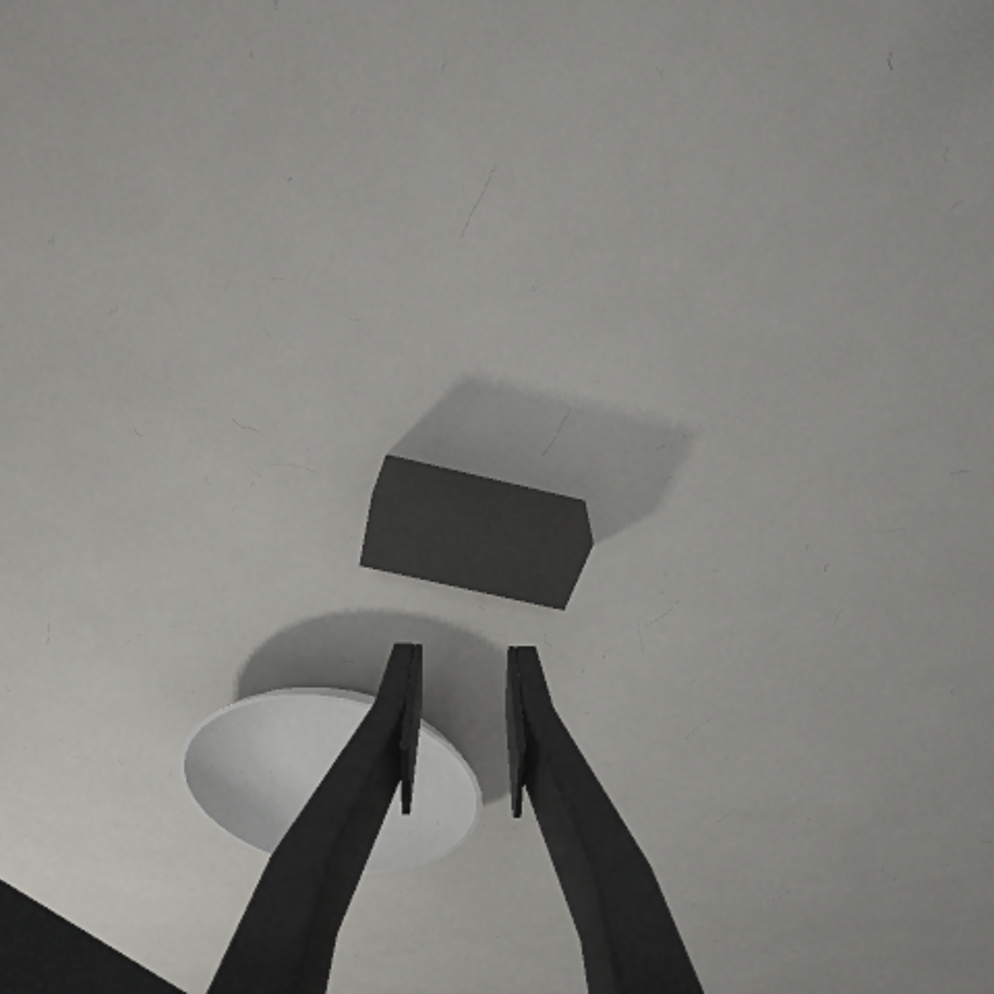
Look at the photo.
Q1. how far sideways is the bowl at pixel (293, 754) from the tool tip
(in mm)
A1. About 104 millimetres to the left, I think.

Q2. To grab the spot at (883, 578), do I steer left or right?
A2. right

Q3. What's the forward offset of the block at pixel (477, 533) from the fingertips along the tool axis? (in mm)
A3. About 69 millimetres along the axis.

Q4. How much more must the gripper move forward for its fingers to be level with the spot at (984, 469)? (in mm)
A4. I'd say 87 millimetres.

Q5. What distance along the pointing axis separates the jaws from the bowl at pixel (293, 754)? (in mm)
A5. The bowl at pixel (293, 754) is 133 millimetres ahead.

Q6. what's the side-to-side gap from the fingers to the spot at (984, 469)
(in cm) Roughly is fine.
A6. That's 20 centimetres to the right.

